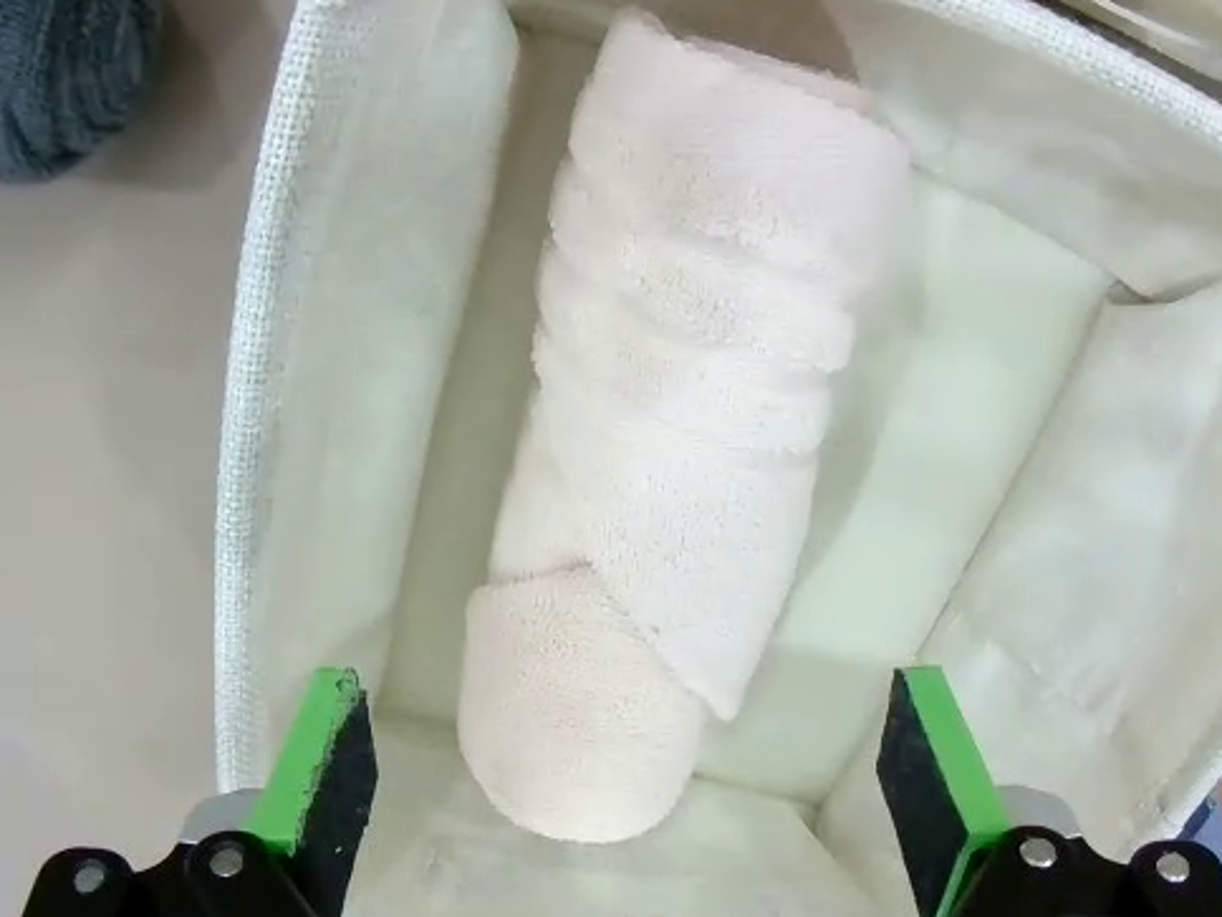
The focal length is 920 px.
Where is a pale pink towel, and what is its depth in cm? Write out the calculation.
Pixel: (677, 516)
Edge pixels: (529, 407), (816, 484)
Size in the image = sqrt((816 - 529)**2 + (484 - 407)**2) = 297 px
Actual size ~ 6.7 cm
Depth = focal length * actual size / size in the image = 920 * 6.7 / 297 = 20.8 cm
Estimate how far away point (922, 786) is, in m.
0.116
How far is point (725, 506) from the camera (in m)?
0.196
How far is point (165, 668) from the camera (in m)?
0.310
